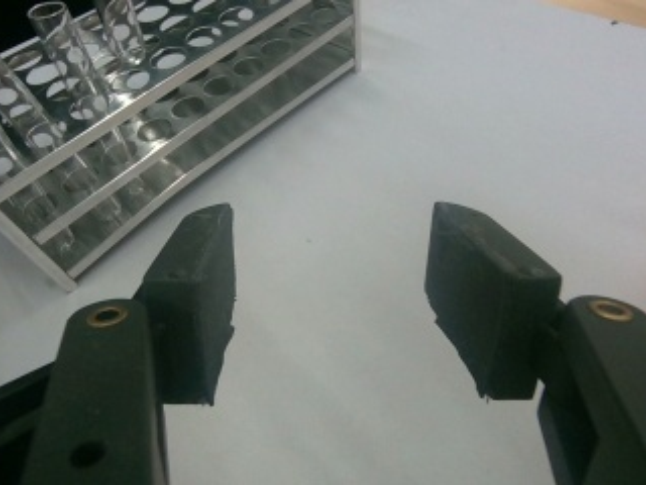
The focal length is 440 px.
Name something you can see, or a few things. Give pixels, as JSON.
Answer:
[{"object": "metal rack", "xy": [176, 91]}]

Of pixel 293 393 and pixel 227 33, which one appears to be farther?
pixel 227 33

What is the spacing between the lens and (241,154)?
0.28 m

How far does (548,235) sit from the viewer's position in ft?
0.72

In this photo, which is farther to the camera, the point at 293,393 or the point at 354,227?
the point at 354,227

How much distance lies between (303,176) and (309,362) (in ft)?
0.37

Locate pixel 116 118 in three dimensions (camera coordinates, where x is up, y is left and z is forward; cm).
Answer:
(5.6, 9.4, 19.4)

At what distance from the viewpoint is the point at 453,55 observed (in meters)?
0.32

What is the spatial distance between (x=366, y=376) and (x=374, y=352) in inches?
0.45

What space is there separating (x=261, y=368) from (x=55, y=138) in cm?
13.5

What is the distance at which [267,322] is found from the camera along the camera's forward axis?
0.20 m

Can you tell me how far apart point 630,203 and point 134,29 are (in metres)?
0.26

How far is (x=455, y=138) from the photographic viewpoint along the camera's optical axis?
0.27 metres

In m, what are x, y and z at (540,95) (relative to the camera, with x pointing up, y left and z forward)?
(0.092, -0.136, 0.283)

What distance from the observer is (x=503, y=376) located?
0.08 meters

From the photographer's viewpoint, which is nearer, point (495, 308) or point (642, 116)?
point (495, 308)

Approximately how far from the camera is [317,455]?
0.17 m

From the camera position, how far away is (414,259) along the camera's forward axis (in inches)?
8.59
